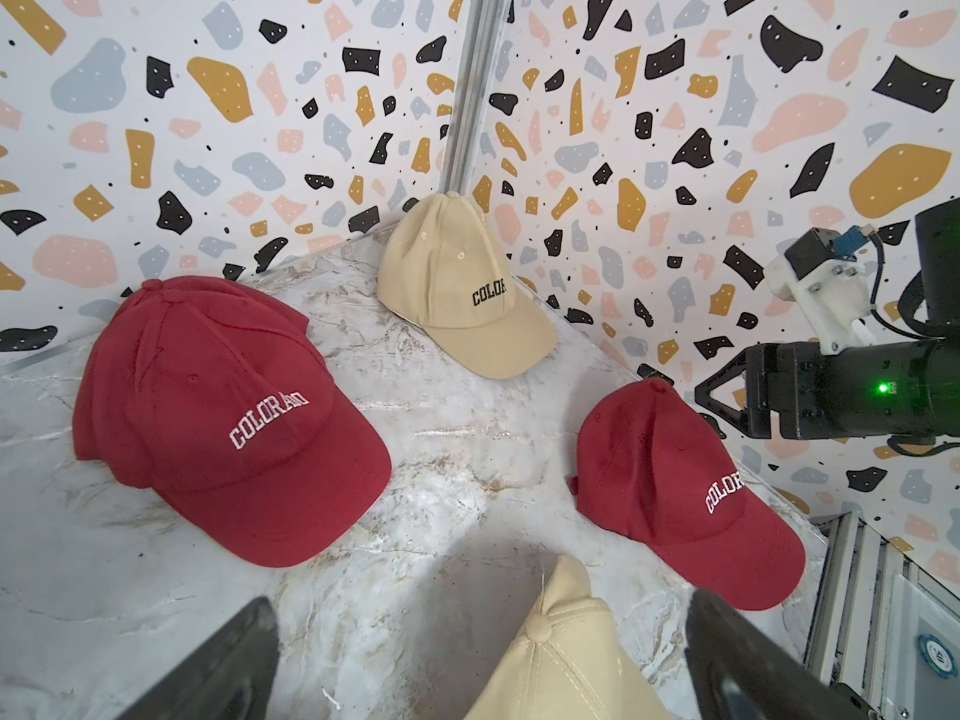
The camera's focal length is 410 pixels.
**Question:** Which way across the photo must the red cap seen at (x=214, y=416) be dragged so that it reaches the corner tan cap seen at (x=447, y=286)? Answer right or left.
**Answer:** Right

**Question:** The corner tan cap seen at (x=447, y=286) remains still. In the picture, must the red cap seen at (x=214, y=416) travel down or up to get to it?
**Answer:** Up

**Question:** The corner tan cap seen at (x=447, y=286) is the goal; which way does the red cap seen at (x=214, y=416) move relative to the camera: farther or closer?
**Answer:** Farther

